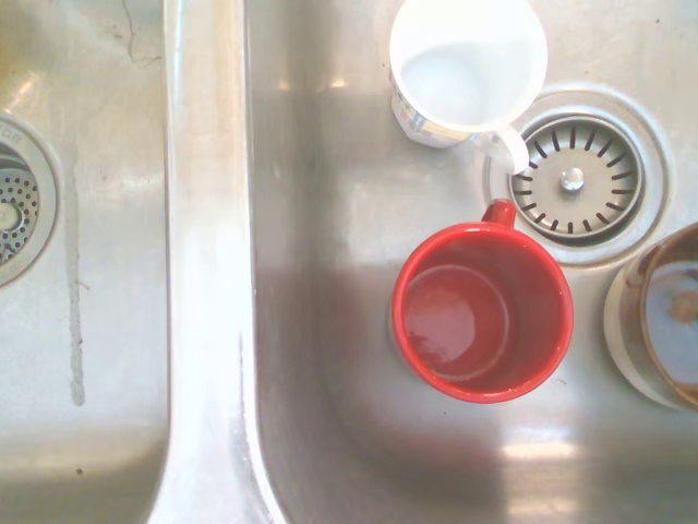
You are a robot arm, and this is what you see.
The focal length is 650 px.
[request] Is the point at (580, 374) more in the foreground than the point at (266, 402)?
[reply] No.
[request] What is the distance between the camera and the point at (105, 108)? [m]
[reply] The z-distance from the camera to the point at (105, 108) is 0.422m.
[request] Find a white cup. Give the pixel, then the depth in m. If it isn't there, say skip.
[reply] (467, 67), 0.403m
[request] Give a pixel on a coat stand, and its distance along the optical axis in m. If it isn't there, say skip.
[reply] skip
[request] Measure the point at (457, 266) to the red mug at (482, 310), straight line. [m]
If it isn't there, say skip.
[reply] The red mug at (482, 310) lies at a distance from the point at (457, 266) of about 0.032m.
